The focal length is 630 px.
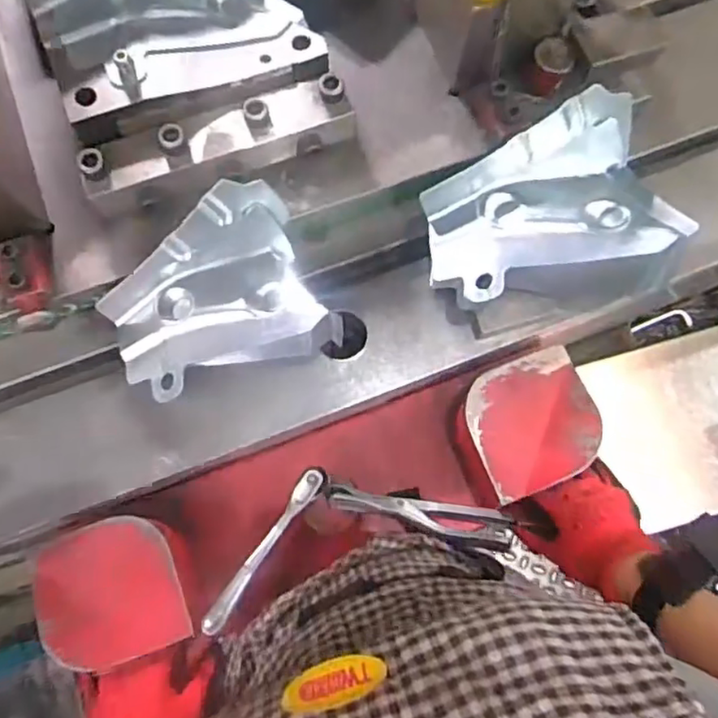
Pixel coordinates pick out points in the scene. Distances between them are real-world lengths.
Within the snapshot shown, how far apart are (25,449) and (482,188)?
48.3 centimetres

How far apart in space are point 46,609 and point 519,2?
0.669 metres

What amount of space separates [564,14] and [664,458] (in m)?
0.605

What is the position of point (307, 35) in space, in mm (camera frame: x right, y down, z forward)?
(-49, -308, 604)

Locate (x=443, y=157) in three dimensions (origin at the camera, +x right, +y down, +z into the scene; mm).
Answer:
(83, -198, 624)

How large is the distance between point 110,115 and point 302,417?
0.328 m

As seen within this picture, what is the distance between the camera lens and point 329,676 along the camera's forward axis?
0.287 metres

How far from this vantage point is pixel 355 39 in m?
0.654

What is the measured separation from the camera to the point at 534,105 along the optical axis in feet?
2.033

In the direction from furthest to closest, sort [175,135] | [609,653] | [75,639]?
[175,135], [75,639], [609,653]

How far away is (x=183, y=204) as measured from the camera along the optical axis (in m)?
0.589

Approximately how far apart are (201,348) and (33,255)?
0.174m

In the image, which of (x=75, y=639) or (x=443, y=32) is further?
(x=443, y=32)

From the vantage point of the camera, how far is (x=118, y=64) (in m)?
0.561

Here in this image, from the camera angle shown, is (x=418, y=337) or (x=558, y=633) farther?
(x=418, y=337)

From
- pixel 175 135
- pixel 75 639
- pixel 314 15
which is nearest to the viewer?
pixel 75 639

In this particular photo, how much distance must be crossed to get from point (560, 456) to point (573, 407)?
51 millimetres

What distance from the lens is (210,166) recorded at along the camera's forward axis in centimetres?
57.6

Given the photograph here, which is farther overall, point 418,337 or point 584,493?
point 418,337

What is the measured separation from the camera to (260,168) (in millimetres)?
595

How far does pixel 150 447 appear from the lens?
60.6cm

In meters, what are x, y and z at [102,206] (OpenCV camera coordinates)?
(-0.233, -0.139, 0.577)

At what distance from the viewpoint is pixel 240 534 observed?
2.070ft
